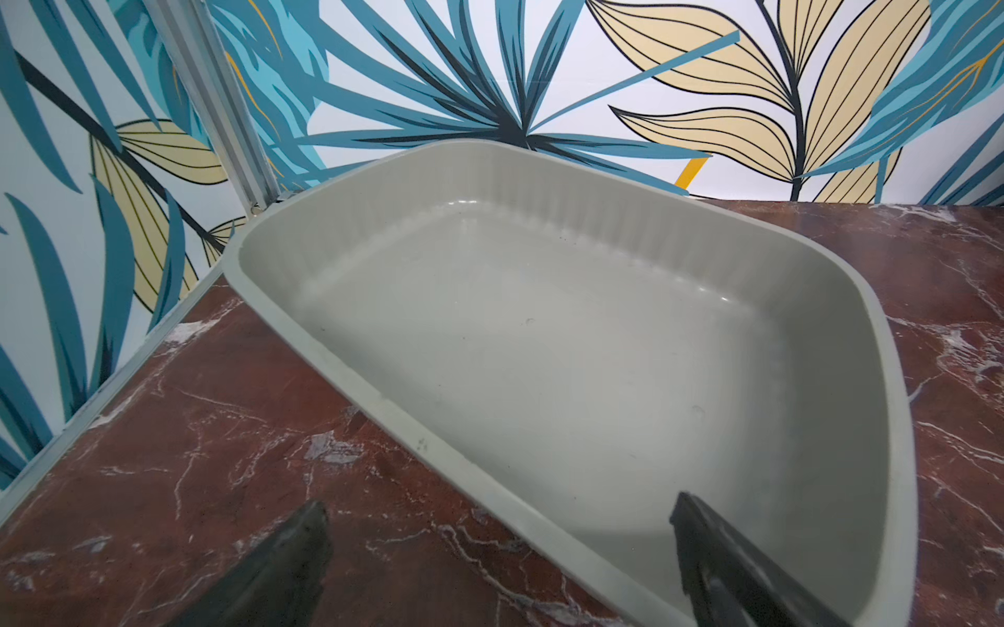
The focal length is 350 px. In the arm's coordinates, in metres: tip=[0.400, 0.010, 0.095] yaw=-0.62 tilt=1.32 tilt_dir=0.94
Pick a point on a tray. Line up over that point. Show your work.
Tray: pixel (604, 345)
Where the gripper would land: (491, 595)
Gap right in the image ≈ 0.077 m
Gap up in the image ≈ 0.135 m
Image right, in the arm's axes = (cos(yaw), sin(yaw)) = (cos(-0.62), sin(-0.62)) = (0.814, -0.581)
Image up, in the arm's axes = (-sin(yaw), cos(yaw)) = (0.581, 0.814)
Move = gap right × image right + gap up × image up = 0.077 × (0.814, -0.581) + 0.135 × (0.581, 0.814) = (0.141, 0.065) m
Goal = tip + move = (0.400, 0.010) + (0.141, 0.065) = (0.541, 0.075) m
Distance to move = √(0.141² + 0.065²) = 0.155 m
Lined up to begin with (within 0.02 m)? 0.155 ≥ 0.02, so no
